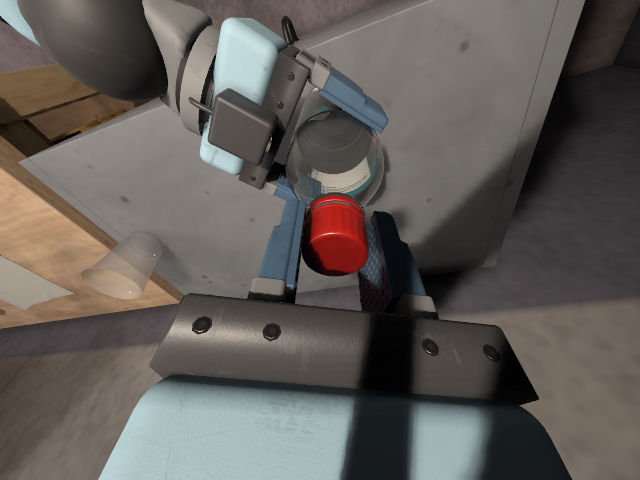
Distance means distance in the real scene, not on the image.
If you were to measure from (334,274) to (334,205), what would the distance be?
3.7 centimetres

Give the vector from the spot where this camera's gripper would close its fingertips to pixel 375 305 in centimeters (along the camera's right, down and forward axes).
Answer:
(1.5, 3.2, -3.4)

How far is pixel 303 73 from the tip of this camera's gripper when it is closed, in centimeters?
9.8

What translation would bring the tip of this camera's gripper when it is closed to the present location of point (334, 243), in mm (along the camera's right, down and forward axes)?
(-1, 6, -23)

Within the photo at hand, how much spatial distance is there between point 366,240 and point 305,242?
0.03 meters

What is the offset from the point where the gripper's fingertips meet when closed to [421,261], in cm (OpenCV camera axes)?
(20.6, 5.0, 35.3)

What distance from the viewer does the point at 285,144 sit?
0.33 meters

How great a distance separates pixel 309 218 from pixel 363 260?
0.115 feet

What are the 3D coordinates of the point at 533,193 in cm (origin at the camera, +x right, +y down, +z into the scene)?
(55.2, -12.0, 59.4)

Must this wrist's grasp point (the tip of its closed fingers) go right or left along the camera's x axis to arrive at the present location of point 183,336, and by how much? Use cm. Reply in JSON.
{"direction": "left", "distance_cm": 4.1}

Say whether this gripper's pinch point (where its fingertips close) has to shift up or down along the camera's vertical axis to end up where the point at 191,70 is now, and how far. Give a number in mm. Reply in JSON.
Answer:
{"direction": "up", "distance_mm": 96}

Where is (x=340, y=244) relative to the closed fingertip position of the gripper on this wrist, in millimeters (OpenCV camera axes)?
(2, 7, -23)

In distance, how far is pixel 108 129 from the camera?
320mm

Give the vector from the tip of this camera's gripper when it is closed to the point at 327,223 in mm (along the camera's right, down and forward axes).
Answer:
(-4, -3, -23)

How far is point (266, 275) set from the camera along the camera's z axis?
8.0cm

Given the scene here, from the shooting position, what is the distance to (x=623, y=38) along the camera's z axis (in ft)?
2.91

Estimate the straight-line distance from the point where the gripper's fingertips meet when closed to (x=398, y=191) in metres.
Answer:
0.28

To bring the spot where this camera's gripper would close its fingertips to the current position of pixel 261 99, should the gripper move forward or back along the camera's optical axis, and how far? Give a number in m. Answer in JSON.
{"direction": "forward", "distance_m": 0.020}

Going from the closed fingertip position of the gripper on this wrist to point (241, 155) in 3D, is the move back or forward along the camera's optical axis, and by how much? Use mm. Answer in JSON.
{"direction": "forward", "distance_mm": 22}

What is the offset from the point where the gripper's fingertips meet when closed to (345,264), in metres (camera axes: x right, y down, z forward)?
(0.005, 0.017, -0.013)
